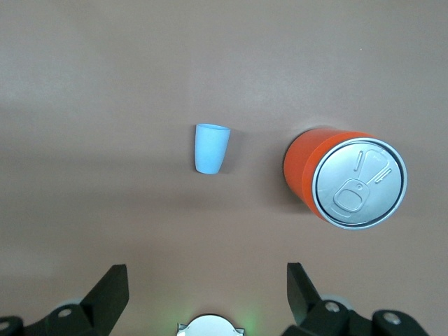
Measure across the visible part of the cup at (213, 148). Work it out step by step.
True size ~ 6.9 cm
Edges: (195, 147), (225, 150)
Apparent size = sqrt((225 - 195)**2 + (150 - 147)**2) = 30 px
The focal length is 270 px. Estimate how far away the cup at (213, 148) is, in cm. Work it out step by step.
Distance = focal length * true size / apparent size = 270 * 6.9 / 30 = 62.1 cm
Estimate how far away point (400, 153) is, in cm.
65.0
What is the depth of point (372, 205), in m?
0.468
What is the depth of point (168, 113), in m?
0.643
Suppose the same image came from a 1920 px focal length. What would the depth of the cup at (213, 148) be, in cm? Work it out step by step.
Distance = focal length * true size / apparent size = 1920 * 6.9 / 30 = 441.6 cm
